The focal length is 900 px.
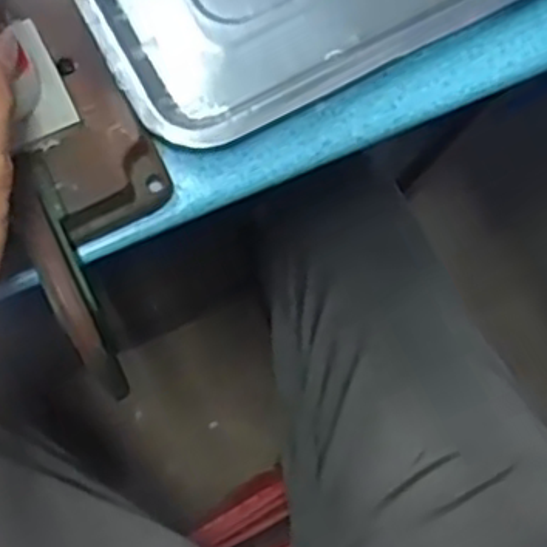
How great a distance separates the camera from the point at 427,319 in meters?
0.63

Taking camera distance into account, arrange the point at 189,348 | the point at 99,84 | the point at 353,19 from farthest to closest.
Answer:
the point at 189,348, the point at 353,19, the point at 99,84

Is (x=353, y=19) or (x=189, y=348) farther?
(x=189, y=348)

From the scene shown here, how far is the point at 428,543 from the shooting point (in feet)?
1.80

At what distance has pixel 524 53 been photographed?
1.545ft

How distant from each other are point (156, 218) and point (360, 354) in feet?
0.76

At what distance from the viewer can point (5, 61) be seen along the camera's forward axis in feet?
1.15

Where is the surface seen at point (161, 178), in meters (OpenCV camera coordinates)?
(-0.056, -0.047, 0.440)

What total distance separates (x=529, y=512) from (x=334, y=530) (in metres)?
0.12

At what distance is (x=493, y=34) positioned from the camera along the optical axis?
0.47 metres

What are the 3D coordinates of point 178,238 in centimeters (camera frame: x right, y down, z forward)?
(-12.5, -4.5, 117.0)

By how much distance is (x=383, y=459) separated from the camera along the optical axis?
0.59 meters

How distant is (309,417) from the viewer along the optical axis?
0.63 meters

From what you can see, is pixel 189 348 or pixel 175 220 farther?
pixel 189 348

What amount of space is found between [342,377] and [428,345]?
0.06 meters

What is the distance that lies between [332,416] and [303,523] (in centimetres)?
7.3

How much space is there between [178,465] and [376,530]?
1.854 feet

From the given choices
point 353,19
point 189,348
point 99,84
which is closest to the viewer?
point 99,84

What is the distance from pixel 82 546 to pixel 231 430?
0.56 metres

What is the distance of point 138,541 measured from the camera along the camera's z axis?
57.7 centimetres

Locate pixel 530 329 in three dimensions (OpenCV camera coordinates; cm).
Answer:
(32.4, 7.2, 121.1)

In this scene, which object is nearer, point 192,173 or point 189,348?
point 192,173

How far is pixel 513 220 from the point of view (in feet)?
3.97
